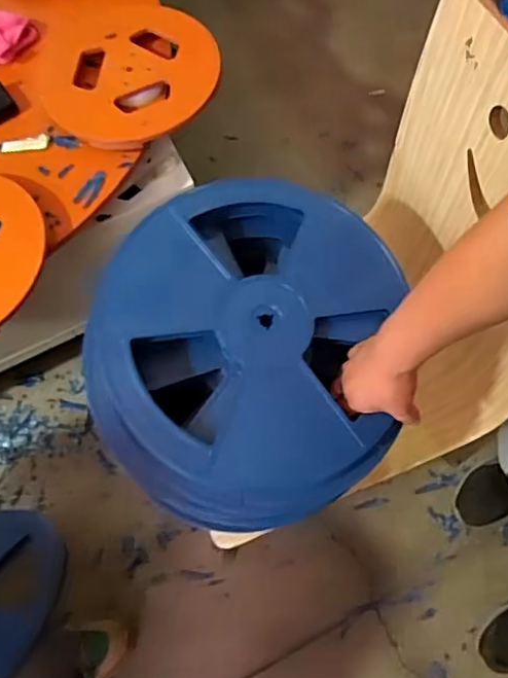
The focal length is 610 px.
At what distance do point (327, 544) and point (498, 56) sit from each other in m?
0.887

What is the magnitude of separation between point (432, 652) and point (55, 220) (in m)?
0.925

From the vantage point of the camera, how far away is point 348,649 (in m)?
1.074

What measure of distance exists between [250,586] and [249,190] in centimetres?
76.9

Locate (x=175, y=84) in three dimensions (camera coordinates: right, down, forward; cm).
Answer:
(-11.6, -38.3, 90.2)

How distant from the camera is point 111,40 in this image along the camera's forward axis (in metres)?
0.929

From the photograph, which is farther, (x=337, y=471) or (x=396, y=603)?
(x=396, y=603)

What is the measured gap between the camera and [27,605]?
31.75 inches

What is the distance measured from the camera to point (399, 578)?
3.626 ft

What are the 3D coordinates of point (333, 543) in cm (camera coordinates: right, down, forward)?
(15.0, 37.3, 114.0)

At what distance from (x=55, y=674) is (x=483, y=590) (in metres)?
0.702

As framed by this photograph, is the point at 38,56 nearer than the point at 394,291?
No

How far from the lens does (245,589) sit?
44.39 inches

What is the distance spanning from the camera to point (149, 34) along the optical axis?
36.66 inches

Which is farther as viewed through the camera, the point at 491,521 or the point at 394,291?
the point at 491,521

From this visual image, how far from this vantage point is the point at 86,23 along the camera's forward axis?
955 mm

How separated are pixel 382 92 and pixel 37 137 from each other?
0.857 m

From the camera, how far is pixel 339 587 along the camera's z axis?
1113mm

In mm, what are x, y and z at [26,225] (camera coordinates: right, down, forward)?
(-307, -157, 852)

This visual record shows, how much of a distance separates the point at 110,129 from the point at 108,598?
31.42 inches

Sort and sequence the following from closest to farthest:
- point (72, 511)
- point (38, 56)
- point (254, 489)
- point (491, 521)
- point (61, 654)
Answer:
point (254, 489) < point (61, 654) < point (38, 56) < point (491, 521) < point (72, 511)

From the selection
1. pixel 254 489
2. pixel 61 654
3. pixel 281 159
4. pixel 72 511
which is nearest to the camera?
pixel 254 489

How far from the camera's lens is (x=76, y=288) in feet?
3.576
